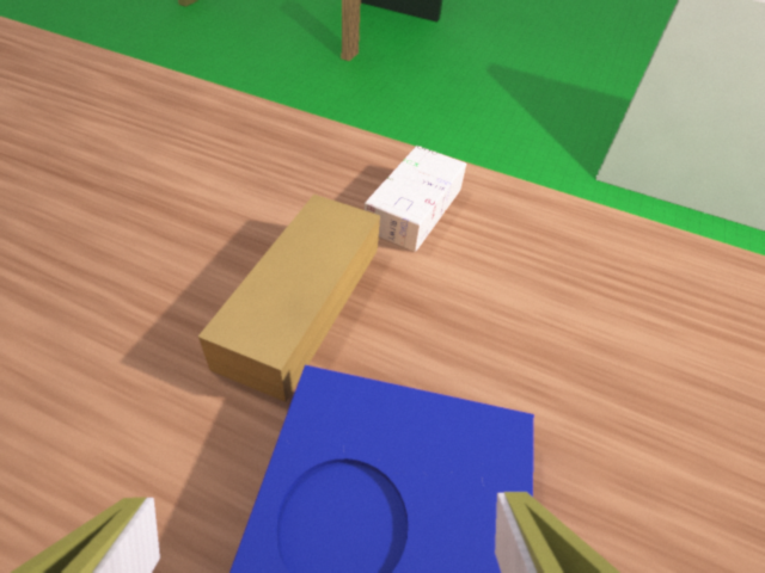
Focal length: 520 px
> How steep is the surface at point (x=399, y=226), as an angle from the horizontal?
90 degrees
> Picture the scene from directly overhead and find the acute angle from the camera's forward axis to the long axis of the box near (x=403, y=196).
24 degrees
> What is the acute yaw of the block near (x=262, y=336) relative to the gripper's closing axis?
67 degrees
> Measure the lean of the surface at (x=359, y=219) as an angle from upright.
90 degrees
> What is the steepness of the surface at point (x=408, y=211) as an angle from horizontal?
1 degree
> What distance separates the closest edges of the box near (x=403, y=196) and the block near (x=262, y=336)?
1.2 cm
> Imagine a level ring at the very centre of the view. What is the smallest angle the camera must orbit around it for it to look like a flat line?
49 degrees
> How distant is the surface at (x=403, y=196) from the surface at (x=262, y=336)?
13.8 cm
